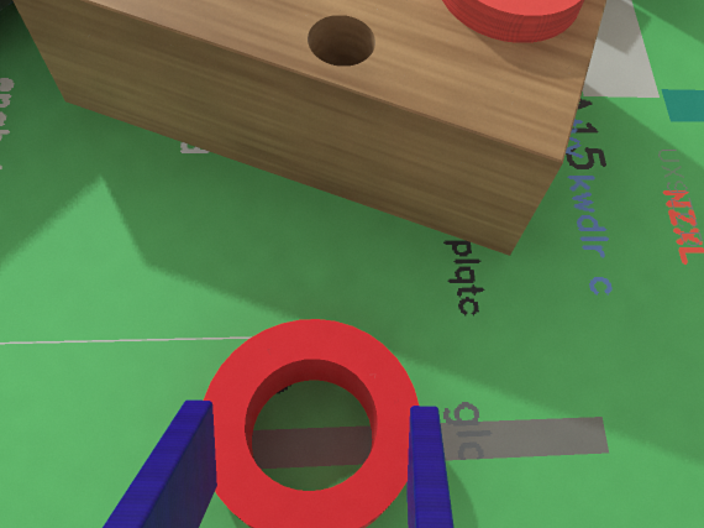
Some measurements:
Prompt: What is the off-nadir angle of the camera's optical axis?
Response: around 26°

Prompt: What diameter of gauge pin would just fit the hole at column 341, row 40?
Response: around 18 millimetres

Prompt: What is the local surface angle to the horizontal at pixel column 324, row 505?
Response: around 0°

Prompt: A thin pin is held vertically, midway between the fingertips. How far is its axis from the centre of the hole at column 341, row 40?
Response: around 111 millimetres

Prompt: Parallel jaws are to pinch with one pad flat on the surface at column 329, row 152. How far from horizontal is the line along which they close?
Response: around 0°

